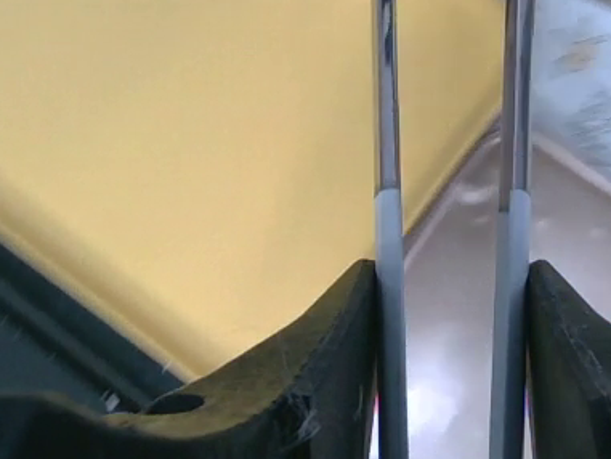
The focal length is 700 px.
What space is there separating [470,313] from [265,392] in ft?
0.81

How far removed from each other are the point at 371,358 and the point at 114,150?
0.818ft

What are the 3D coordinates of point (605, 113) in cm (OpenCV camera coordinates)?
(13.8, -5.4, 30.0)

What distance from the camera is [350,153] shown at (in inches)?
12.75

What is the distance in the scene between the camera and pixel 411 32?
315 millimetres

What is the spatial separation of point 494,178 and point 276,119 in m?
0.10

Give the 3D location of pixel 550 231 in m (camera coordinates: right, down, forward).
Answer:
(0.113, 0.002, 0.306)

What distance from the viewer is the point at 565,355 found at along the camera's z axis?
8.8 cm

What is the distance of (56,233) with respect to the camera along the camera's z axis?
353mm

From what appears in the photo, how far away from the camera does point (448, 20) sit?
1.021ft

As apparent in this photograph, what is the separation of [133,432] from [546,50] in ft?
0.99

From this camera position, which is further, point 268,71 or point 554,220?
point 268,71

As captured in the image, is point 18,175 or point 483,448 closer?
point 483,448

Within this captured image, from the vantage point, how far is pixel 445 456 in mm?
322

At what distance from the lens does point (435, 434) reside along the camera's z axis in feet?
1.06

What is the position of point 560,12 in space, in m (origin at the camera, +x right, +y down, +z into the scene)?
(0.118, -0.101, 0.302)

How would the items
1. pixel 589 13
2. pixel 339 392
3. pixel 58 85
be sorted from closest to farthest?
pixel 339 392 → pixel 589 13 → pixel 58 85

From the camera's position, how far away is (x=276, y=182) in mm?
332

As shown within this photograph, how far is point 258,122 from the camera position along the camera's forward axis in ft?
1.09

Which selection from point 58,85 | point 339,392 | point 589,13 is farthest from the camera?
point 58,85

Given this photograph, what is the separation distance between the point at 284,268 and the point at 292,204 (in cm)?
3.0

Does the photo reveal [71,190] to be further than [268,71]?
Yes

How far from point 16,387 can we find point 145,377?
0.06 metres
